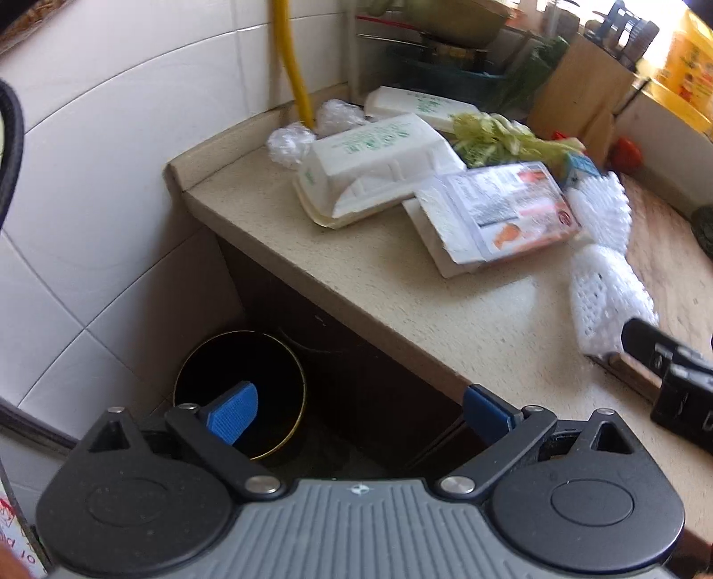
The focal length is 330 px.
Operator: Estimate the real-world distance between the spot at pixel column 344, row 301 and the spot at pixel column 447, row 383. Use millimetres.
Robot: 104 millimetres
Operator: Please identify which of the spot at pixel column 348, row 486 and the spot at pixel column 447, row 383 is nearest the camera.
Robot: the spot at pixel column 348, row 486
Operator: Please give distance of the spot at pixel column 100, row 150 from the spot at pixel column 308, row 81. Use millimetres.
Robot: 308 millimetres
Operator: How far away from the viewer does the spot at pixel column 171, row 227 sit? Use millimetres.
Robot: 374 millimetres
